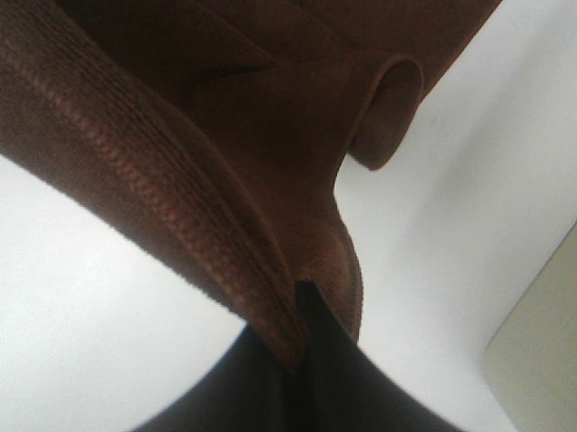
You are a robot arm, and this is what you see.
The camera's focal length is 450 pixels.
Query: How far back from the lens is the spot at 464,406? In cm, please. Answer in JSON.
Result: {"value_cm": 32.8}
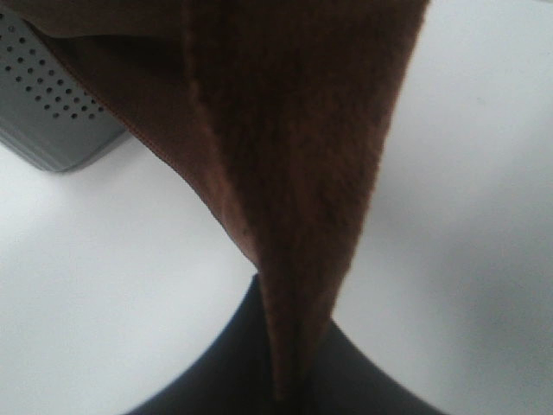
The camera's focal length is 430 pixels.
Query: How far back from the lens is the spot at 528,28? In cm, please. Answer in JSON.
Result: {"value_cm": 29.8}
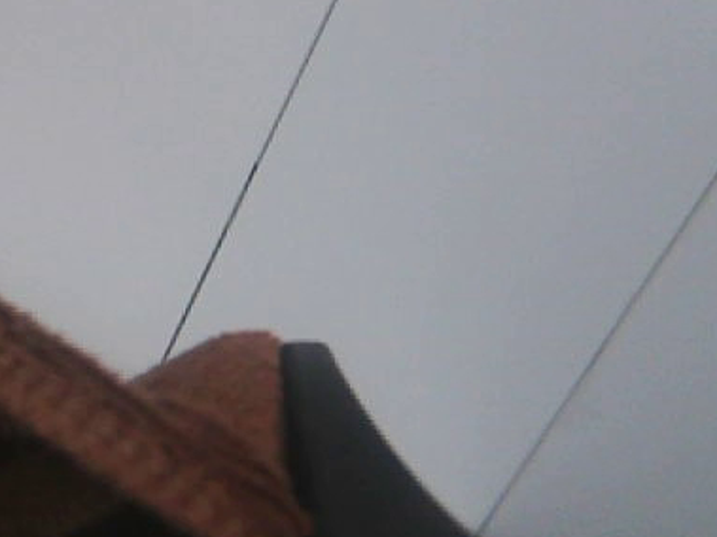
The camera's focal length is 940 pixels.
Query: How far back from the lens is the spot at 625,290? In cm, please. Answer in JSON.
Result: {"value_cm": 61.9}
